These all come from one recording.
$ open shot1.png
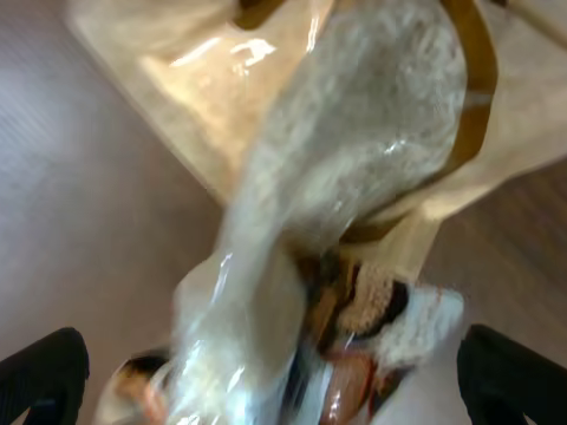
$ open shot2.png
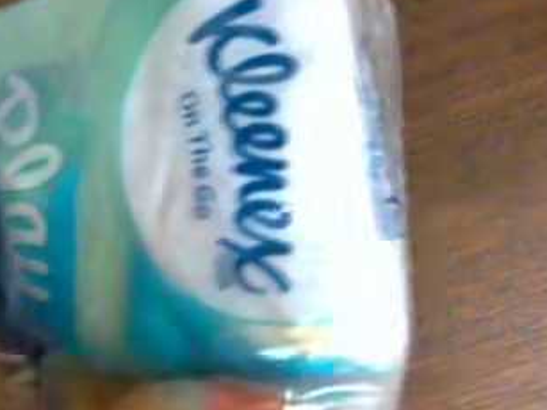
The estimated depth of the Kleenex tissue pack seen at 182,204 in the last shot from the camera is 64 millimeters.
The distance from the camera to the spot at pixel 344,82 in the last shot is 64 millimeters.
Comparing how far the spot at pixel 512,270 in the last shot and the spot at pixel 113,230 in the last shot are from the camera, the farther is the spot at pixel 512,270 in the last shot.
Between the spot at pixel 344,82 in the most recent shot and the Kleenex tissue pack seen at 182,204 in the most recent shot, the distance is 22 millimeters.
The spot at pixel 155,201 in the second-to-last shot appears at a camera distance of 153 millimeters.
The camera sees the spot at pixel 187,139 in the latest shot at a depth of 63 millimeters.
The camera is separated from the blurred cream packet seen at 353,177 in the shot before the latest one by 101 millimeters.
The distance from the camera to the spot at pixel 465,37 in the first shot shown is 80 millimeters.
